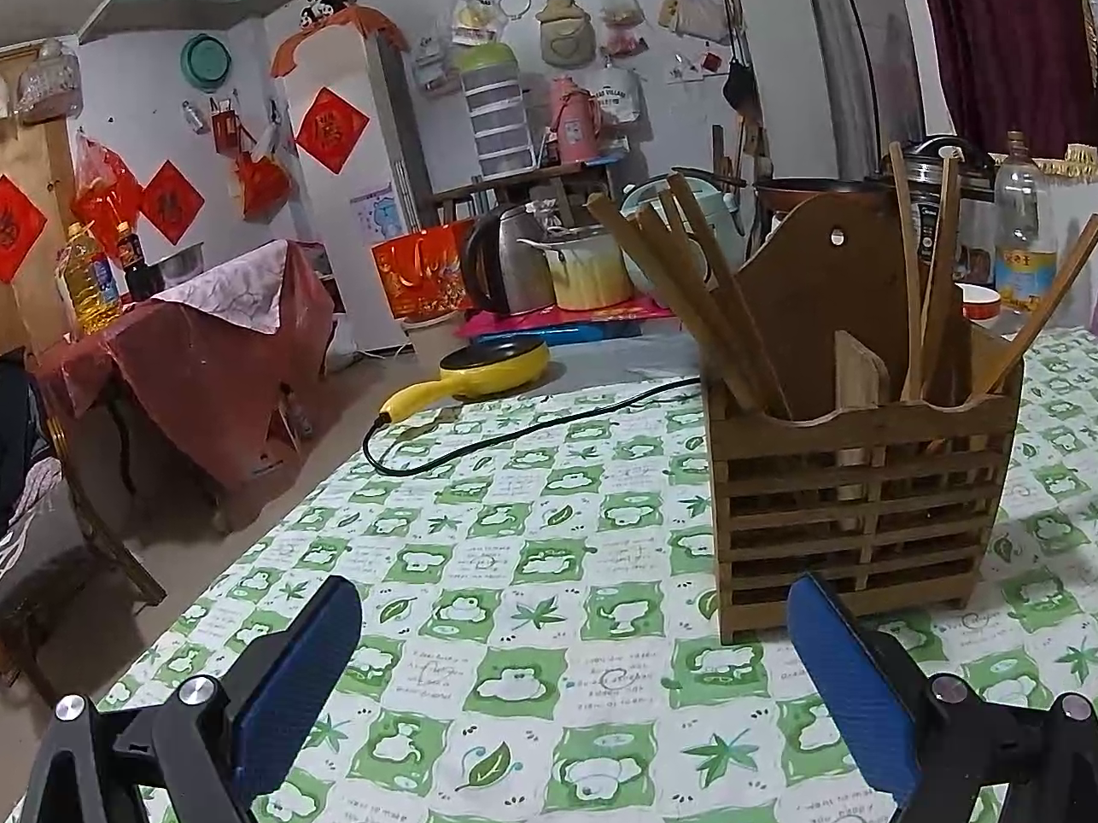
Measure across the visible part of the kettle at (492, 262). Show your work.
Real size ≈ 16.3 cm
Edges: (461, 267), (544, 256)
Size in the image = √((544 - 461)² + (267 - 256)²) = 84 px
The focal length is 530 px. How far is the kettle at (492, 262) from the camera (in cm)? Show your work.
Distance = focal length · real size / size in the image = 530 · 16.3 / 84 = 102.8 cm
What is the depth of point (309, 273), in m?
1.682
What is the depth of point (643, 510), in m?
0.353
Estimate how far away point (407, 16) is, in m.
1.896
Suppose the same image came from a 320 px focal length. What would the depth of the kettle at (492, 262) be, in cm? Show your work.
Distance = focal length · real size / size in the image = 320 · 16.3 / 84 = 62.1 cm
